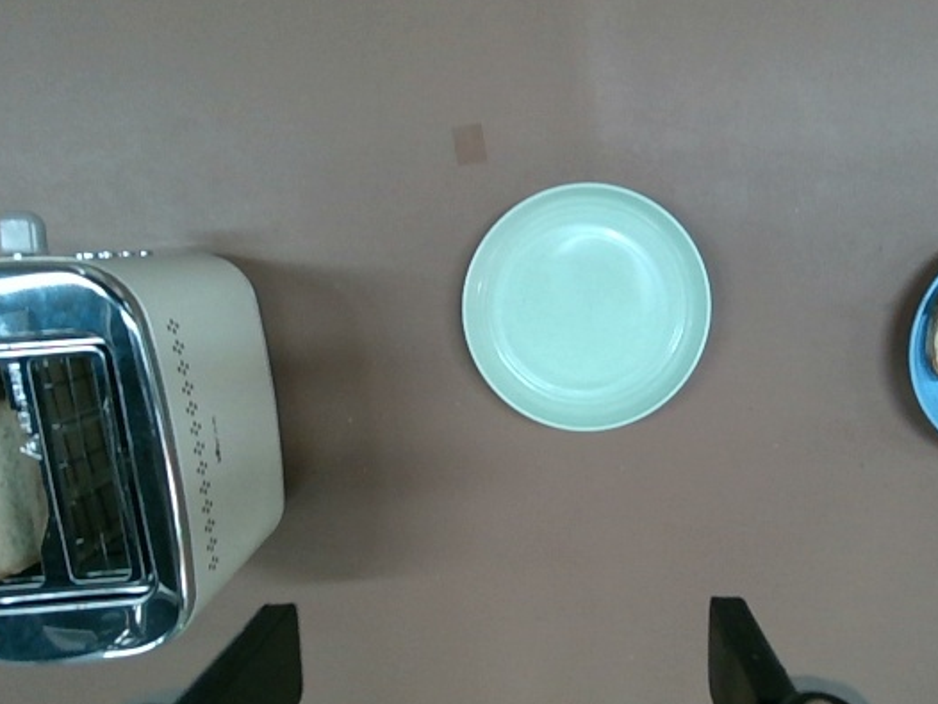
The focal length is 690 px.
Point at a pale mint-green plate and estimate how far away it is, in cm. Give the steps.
Pixel: (585, 309)
Edges: (462, 307), (710, 307)
Size in the image = 710 - 462 = 248 px
Actual size ≈ 20.1 cm
Distance = focal length × actual size / size in the image = 690 × 20.1 / 248 = 55.9 cm
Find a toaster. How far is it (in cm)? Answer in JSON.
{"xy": [125, 359], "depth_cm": 39.4}
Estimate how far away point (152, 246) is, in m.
0.56
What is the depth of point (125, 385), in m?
0.40
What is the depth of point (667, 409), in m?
0.60
